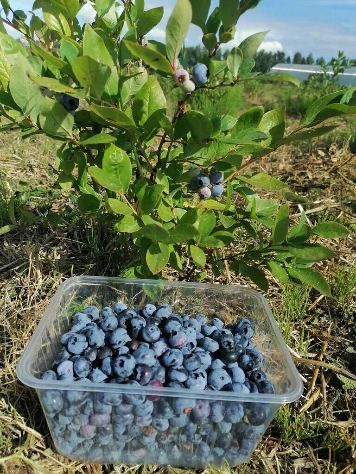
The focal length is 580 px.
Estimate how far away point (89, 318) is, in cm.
45.9
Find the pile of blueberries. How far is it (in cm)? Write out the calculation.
Location: (155, 366)
Edges: (41, 377), (273, 392)
Apparent span = √((273 - 41)² + (392 - 377)²) = 232 px
Actual span ≈ 16.0 cm
Distance = focal length · actual span / apparent span = 580 · 16.0 / 232 = 40.0 cm
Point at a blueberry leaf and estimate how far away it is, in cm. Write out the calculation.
Location: (311, 279)
Edges: (288, 268), (330, 290)
Apparent span = √((330 - 288)² + (290 - 268)²) = 47 px
Actual span ≈ 3.5 cm
Distance = focal length · actual span / apparent span = 580 · 3.5 / 47 = 43.2 cm
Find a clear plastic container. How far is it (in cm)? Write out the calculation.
Location: (123, 399)
Edges: (19, 378), (301, 388)
Apparent span = √((301 - 19)² + (388 - 378)²) = 282 px
Actual span ≈ 19.4 cm
Distance = focal length · actual span / apparent span = 580 · 19.4 / 282 = 39.9 cm
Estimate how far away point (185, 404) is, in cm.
37.7
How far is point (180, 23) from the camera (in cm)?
33.3
